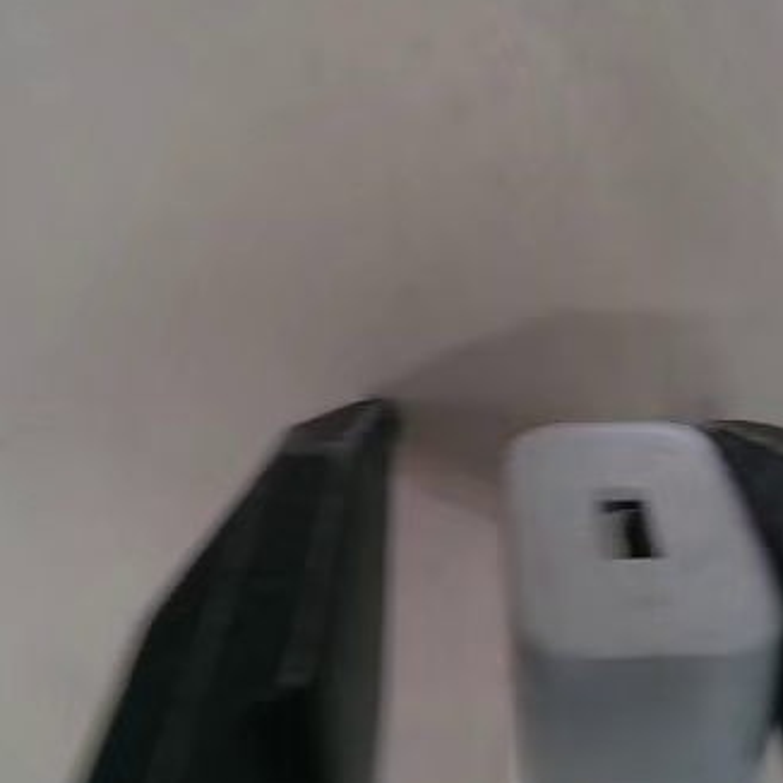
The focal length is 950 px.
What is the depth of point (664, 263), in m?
0.10
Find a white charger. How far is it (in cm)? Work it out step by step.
Position in the image: (644, 589)
Endpoints: (515, 663), (779, 659)
Size in the image = √((779 - 515)² + (663 - 659)²) = 264 px
Real size ≈ 2.1 cm
Distance = focal length · real size / size in the image = 950 · 2.1 / 264 = 7.6 cm
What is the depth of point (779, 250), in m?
0.10
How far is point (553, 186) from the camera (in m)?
0.10
